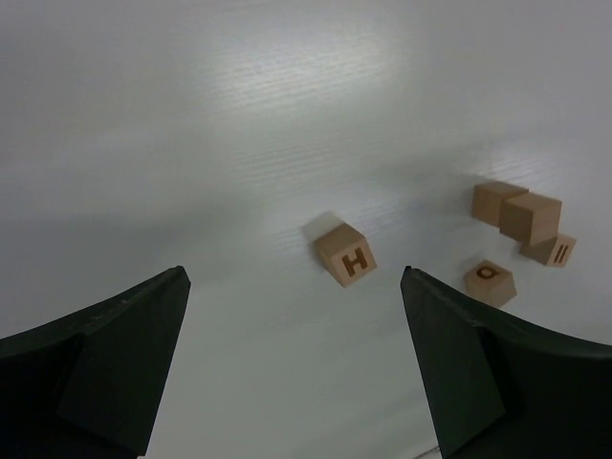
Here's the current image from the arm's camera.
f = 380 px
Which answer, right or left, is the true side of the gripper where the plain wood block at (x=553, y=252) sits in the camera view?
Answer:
right
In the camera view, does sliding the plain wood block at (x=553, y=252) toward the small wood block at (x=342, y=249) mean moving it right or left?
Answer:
left
